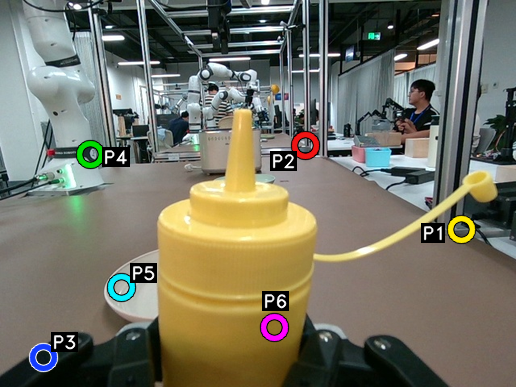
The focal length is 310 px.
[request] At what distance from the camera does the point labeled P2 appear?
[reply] 2.541 metres
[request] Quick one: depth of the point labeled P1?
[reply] 0.551 metres
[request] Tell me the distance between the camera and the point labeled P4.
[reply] 1.061 metres
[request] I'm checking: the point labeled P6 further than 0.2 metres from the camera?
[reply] nope
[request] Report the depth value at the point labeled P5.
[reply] 0.385 metres
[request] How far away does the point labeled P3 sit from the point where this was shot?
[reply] 0.100 metres
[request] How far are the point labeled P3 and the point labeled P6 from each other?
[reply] 0.075 metres
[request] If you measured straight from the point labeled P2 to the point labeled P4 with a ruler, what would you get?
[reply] 1.777 metres
